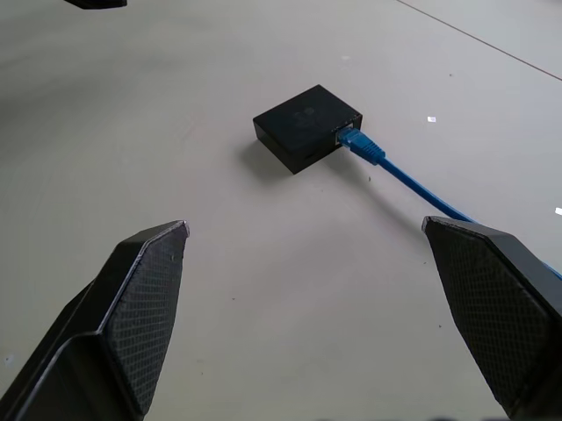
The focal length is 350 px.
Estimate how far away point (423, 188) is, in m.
0.190
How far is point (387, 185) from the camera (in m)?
0.201
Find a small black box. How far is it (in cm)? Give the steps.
Location: (299, 129)
Endpoints: (270, 149), (345, 104)
Apparent size = √((345 - 270)² + (149 - 104)²) = 87 px
Actual size ≈ 5.7 cm
Depth = focal length · actual size / apparent size = 350 · 5.7 / 87 = 22.9 cm
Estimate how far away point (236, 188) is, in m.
0.215
